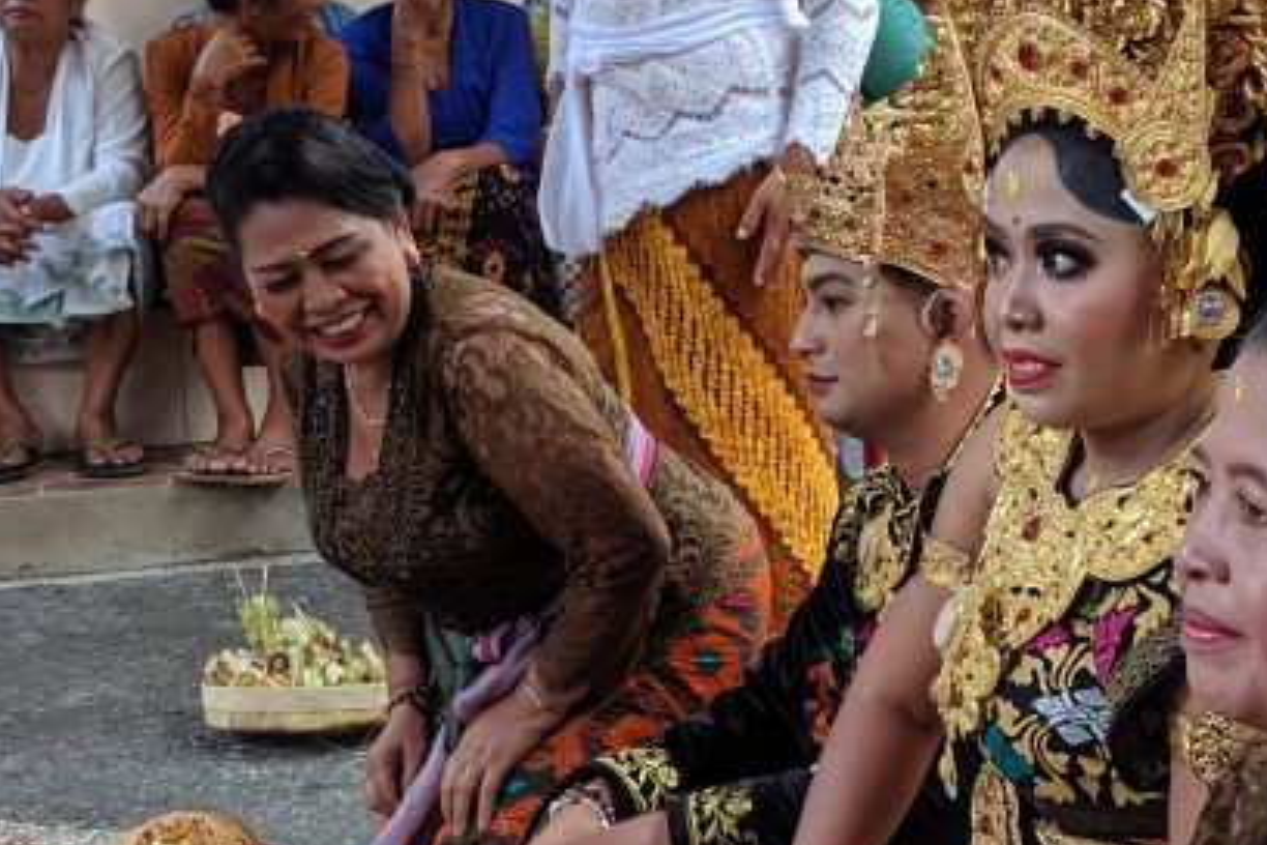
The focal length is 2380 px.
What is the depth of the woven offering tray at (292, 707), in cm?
441.4
